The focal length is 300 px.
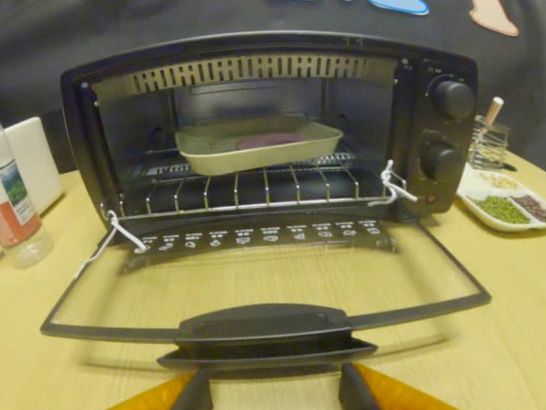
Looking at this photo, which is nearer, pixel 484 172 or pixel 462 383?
pixel 462 383

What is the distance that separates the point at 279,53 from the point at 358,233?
18.3 centimetres

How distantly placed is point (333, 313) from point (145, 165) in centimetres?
28.6

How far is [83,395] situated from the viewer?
0.402ft

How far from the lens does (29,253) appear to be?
0.254m

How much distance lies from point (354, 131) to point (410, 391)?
299 millimetres

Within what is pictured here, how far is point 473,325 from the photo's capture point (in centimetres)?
16.1

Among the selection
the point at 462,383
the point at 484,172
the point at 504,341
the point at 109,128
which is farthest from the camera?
the point at 484,172

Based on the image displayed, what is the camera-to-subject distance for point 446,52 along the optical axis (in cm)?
17.9

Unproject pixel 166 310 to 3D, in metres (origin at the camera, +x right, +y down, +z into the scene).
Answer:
(-0.081, 0.088, 0.198)

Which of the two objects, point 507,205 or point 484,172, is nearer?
point 507,205

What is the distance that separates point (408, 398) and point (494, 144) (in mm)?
473

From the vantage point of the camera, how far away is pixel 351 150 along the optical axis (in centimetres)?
33.9

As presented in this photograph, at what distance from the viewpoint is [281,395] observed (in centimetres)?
13.1

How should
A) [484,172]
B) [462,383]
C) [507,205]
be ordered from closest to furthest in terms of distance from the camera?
[462,383], [507,205], [484,172]

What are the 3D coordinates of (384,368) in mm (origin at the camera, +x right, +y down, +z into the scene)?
(69, 110, 144)

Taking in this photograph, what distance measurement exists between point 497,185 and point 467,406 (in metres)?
0.353

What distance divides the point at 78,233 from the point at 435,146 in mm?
410

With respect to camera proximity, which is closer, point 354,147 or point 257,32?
point 257,32

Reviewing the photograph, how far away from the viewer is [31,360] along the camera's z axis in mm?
141

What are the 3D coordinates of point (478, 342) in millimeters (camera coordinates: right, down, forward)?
(146, 102, 147)

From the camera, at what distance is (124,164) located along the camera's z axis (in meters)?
0.267

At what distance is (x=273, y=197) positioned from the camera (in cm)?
28.0
